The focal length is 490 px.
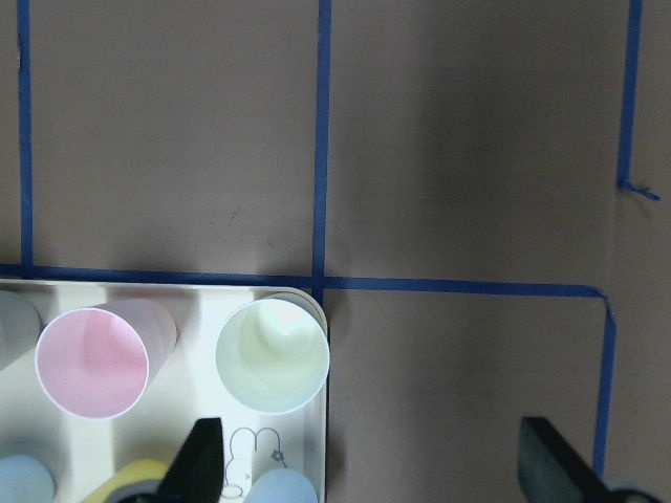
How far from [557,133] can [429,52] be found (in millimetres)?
119

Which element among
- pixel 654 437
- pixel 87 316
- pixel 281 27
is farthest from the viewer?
pixel 654 437

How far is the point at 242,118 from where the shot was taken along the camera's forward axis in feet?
1.266

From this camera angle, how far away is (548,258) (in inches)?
15.44

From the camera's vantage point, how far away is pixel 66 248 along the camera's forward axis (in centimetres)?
39.9

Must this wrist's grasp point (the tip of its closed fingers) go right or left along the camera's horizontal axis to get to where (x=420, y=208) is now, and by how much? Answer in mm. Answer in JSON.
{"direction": "right", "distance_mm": 54}

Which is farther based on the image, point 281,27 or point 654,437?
point 654,437

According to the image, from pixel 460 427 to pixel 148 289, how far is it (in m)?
0.283

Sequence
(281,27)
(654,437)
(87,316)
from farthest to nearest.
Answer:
1. (654,437)
2. (281,27)
3. (87,316)

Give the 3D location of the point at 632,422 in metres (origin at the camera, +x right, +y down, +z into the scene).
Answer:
(0.246, 0.141, 0.404)

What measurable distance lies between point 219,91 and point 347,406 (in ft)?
0.908

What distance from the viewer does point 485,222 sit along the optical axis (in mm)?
390

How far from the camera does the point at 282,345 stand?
0.402 meters

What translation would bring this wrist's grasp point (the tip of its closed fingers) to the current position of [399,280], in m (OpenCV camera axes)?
(0.038, -0.036, 0.237)

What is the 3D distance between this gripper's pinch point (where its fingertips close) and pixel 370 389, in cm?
25.3

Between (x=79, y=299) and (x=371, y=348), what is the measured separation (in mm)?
245

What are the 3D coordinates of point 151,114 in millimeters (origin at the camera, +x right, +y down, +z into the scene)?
(-148, -111, 387)

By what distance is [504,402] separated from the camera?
15.94 inches

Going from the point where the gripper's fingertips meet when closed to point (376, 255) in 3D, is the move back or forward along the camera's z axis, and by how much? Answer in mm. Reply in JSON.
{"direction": "forward", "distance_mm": 235}

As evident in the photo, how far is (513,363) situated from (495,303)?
5.3 cm

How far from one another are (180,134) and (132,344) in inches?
6.91

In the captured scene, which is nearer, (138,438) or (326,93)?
(326,93)

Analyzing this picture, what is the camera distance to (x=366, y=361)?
404 mm

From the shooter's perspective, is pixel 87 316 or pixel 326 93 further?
pixel 326 93

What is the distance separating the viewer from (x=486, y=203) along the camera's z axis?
0.389 metres

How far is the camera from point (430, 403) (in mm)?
407

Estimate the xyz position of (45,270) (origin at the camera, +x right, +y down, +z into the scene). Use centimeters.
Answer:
(-24.2, 1.4, 40.1)
